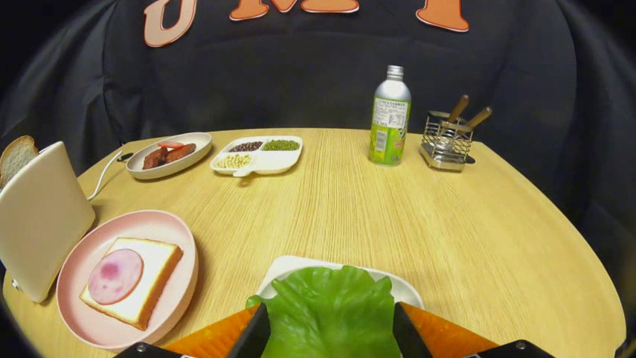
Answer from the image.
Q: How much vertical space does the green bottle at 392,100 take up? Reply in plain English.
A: In this pose, the height of the green bottle at 392,100 is 198 mm.
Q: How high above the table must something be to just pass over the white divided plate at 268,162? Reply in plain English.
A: Measured up from the table, the highest point of the white divided plate at 268,162 is at 19 mm.
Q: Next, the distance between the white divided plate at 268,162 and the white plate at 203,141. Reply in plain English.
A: From the white divided plate at 268,162 to the white plate at 203,141 it is 229 mm.
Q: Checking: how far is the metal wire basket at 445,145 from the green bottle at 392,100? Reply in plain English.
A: Going straight from the metal wire basket at 445,145 to the green bottle at 392,100 covers 145 mm.
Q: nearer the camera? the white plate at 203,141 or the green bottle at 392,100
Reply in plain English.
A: Weighing the white plate at 203,141 against the green bottle at 392,100 for camera distance, the nearer is the green bottle.
